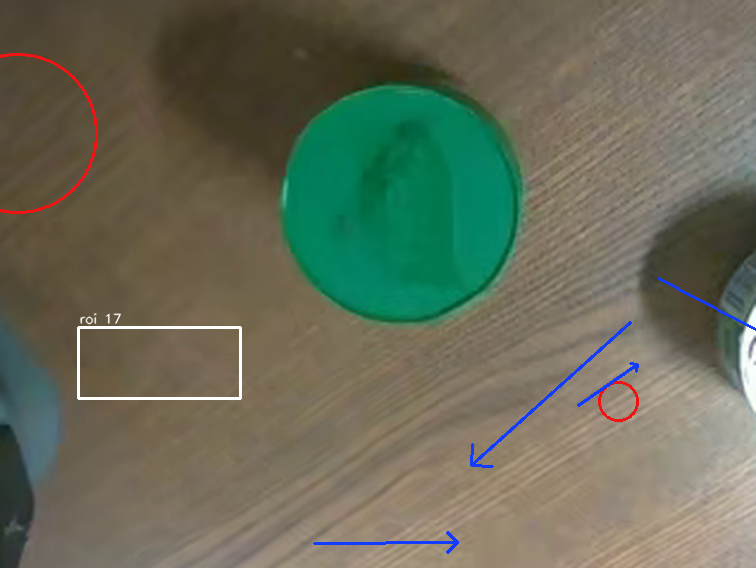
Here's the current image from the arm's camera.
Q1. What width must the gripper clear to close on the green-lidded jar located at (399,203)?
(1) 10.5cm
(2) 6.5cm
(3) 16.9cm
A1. (2) 6.5cm

